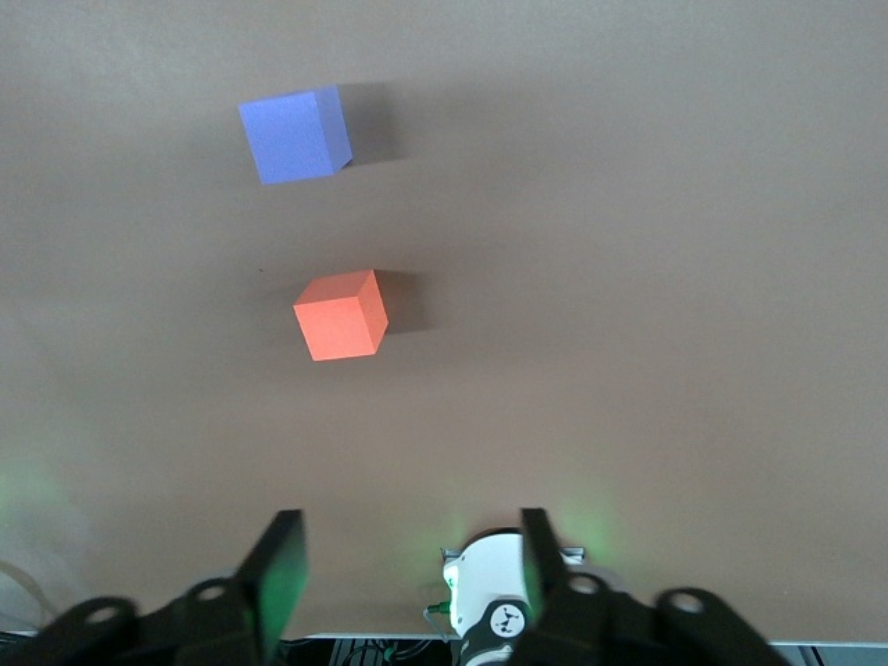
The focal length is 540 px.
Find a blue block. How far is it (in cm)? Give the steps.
Pixel: (297, 135)
Opposite edges: (250, 146), (345, 127)
Apparent span = sqrt((345 - 250)^2 + (146 - 127)^2) = 97 px
Real span ≈ 7.8 cm
Depth = focal length * real span / apparent span = 540 * 7.8 / 97 = 43.4 cm
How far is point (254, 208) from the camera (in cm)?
49.7
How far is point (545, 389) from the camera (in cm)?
56.4
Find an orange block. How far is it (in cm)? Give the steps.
Pixel: (340, 312)
Opposite edges: (299, 323), (383, 310)
Apparent span = sqrt((383 - 299)^2 + (323 - 310)^2) = 85 px
Real span ≈ 7.8 cm
Depth = focal length * real span / apparent span = 540 * 7.8 / 85 = 49.6 cm
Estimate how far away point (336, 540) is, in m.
0.728
